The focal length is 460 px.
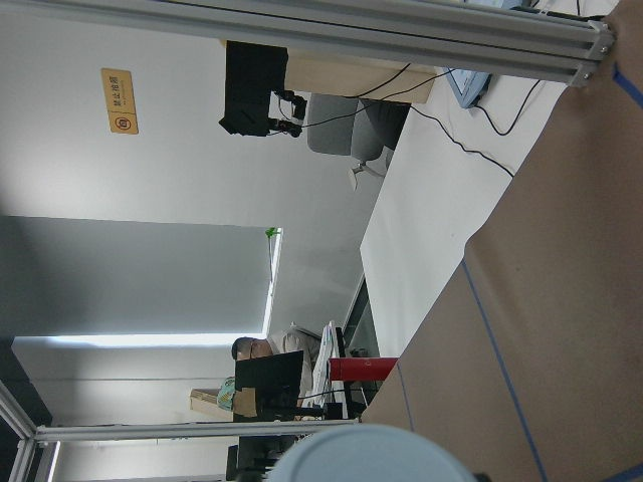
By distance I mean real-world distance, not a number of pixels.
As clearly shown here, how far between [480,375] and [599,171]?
1.265ft

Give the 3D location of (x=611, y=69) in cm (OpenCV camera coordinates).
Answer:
(32.2, -19.0, 51.6)

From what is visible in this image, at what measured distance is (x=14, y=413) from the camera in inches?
45.52

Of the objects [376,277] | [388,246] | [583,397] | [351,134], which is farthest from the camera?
[351,134]

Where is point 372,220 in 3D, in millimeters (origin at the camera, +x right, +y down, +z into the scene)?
(184, -71, 1727)

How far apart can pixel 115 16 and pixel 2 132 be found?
277.5 centimetres

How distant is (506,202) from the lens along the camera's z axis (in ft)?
2.325

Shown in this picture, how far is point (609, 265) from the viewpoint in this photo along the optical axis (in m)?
0.514

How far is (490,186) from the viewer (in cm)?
94.8

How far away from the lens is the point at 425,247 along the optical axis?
1252mm

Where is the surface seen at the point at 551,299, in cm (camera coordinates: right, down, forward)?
(29.8, 7.9, 60.5)

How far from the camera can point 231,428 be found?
133.4 cm

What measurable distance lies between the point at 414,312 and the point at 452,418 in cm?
46.6

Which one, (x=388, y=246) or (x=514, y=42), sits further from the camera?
(x=388, y=246)

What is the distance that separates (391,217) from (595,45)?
1.022 metres

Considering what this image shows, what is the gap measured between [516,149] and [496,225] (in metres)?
0.215

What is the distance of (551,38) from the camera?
0.502m

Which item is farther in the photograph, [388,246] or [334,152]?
[334,152]

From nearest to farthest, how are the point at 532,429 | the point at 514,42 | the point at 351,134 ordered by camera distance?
the point at 514,42
the point at 532,429
the point at 351,134

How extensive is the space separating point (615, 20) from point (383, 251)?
43.96 inches

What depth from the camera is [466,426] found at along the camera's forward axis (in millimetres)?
802

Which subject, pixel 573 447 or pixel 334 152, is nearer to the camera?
pixel 573 447

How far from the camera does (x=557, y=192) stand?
0.599 metres
